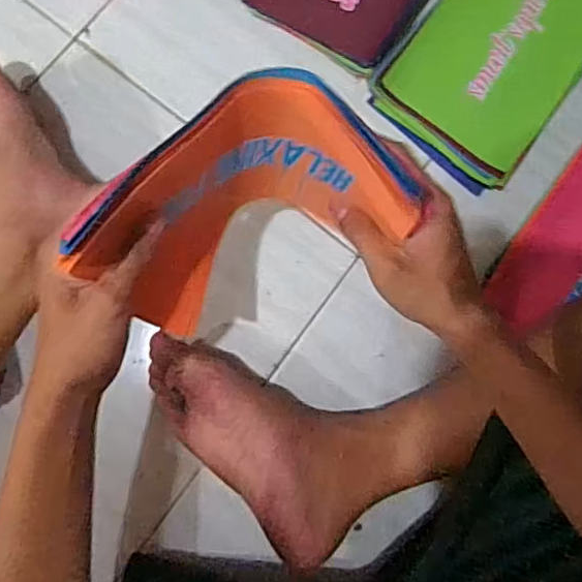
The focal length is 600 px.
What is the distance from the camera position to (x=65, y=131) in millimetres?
643

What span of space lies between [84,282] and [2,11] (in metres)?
0.44

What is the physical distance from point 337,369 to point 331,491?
0.12m

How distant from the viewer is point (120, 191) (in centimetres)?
34.0

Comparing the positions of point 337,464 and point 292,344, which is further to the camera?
point 292,344

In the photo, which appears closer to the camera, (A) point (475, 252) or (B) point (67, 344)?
(B) point (67, 344)

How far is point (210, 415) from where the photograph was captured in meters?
0.57

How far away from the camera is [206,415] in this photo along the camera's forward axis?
57.7cm

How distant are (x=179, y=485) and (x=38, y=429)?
0.26 m

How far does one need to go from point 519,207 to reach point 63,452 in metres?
0.47

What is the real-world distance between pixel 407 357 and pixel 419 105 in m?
0.25

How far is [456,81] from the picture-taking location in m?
0.60

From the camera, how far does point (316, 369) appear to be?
2.071 ft

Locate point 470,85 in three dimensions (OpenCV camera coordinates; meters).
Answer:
(0.189, -0.216, 0.596)

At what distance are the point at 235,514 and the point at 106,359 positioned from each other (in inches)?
11.21

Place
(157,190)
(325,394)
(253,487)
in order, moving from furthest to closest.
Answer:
(325,394)
(253,487)
(157,190)

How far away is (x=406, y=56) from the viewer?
59.4 centimetres

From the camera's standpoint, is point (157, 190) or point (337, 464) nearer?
point (157, 190)

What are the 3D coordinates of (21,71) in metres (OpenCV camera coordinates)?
(-0.299, -0.244, 0.639)

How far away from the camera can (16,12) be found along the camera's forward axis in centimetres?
63.6

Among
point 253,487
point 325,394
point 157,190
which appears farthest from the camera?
point 325,394

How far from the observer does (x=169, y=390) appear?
60.0 cm

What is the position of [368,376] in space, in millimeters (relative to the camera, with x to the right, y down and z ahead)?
(78, 80, 623)
